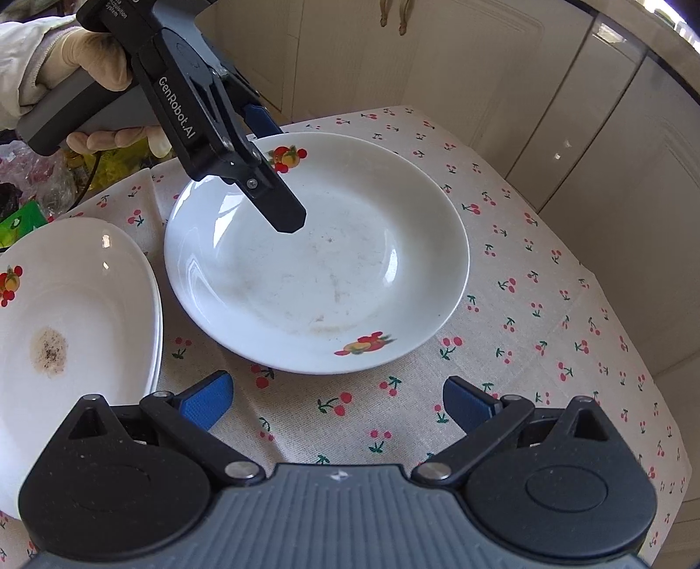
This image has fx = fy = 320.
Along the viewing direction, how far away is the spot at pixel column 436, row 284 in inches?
7

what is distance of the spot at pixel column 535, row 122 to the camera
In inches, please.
16

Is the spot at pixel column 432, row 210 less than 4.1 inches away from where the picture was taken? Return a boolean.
False

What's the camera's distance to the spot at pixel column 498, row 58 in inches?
15

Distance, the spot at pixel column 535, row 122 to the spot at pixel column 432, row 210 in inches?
16

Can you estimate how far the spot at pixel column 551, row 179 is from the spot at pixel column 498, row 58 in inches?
9

